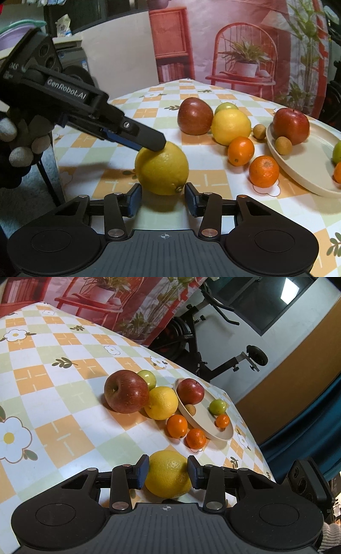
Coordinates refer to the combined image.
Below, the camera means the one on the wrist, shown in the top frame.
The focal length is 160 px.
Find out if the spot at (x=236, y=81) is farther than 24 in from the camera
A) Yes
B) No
A
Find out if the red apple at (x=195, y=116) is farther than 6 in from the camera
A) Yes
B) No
A
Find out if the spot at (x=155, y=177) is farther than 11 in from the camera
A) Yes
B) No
B
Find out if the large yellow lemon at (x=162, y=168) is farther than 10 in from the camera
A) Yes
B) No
B
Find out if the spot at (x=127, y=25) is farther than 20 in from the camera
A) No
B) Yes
B
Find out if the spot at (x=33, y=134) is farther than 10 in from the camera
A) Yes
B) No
B
